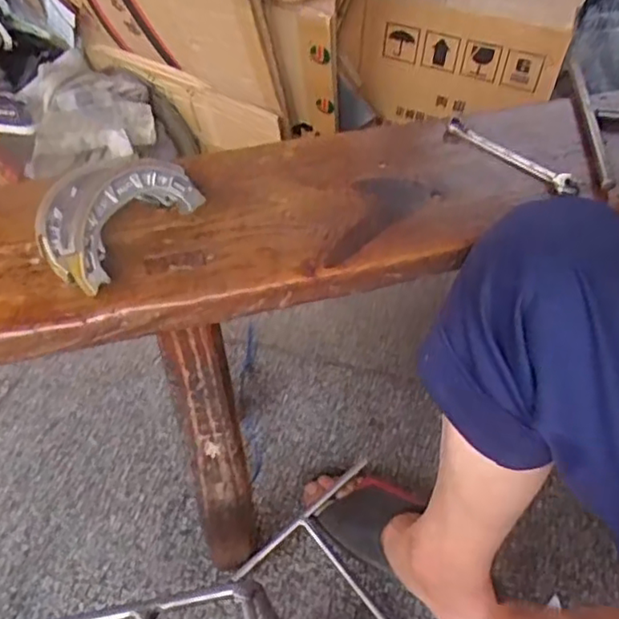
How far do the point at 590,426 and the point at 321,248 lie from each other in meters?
0.194

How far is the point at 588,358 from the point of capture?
34.7 centimetres

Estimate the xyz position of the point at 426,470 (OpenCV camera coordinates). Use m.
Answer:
(0.142, 0.196, 0.765)

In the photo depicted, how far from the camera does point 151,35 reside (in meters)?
0.840

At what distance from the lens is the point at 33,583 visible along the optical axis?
65.5 cm

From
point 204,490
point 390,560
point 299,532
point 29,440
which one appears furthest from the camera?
point 29,440

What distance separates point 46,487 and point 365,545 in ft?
1.232

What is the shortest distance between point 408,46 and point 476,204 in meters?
0.456

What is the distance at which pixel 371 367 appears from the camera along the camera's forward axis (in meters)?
0.874

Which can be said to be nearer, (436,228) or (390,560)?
(436,228)

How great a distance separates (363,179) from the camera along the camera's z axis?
0.463 metres

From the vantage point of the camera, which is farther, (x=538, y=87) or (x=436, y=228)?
(x=538, y=87)

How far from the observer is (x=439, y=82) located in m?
0.854

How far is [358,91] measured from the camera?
2.858ft

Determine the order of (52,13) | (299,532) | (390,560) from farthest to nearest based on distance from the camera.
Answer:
(52,13)
(299,532)
(390,560)

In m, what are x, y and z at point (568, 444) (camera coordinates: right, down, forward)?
(0.151, 0.079, 0.366)

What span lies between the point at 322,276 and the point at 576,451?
18.4cm

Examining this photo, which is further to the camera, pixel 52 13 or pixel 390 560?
pixel 52 13

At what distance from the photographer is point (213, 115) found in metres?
0.920

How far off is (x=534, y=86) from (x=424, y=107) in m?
0.151

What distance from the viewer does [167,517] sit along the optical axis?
0.713m

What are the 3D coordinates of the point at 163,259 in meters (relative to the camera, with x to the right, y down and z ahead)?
(-0.094, -0.032, 0.405)

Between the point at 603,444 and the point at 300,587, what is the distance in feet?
1.366
